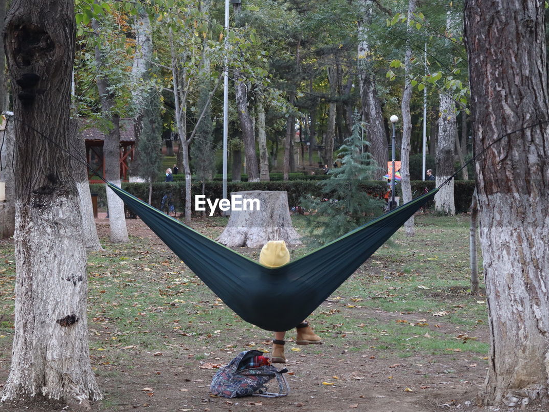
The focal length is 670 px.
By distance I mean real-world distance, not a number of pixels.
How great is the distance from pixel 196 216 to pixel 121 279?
1173 centimetres

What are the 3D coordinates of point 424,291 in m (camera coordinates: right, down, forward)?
(2.04, 1.17, 9.09)

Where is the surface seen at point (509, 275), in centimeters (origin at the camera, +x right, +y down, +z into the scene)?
(143, 42, 406)

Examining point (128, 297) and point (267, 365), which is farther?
point (128, 297)

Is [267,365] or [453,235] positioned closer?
[267,365]

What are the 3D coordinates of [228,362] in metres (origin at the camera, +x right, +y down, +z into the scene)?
(-0.40, 1.35, 5.76)

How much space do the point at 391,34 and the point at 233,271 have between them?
32.3 feet

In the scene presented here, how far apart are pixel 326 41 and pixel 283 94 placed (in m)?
15.6

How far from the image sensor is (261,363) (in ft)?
15.8

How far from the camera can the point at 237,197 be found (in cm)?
1410

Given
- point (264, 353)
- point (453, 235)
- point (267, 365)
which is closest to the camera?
point (267, 365)

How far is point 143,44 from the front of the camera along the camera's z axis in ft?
59.5

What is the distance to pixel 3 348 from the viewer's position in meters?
5.92

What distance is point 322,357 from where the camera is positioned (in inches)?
236

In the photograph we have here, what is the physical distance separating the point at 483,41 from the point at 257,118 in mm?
26076

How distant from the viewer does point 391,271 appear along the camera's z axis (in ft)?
36.2

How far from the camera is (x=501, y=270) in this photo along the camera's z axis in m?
4.10

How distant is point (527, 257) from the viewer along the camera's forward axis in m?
4.02

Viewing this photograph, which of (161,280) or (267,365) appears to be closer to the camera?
(267,365)

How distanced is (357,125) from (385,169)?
10.4 meters

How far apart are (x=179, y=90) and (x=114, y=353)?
12493 mm

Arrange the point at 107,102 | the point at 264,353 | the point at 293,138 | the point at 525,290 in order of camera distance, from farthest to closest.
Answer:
the point at 293,138
the point at 107,102
the point at 264,353
the point at 525,290

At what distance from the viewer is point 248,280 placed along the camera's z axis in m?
4.48
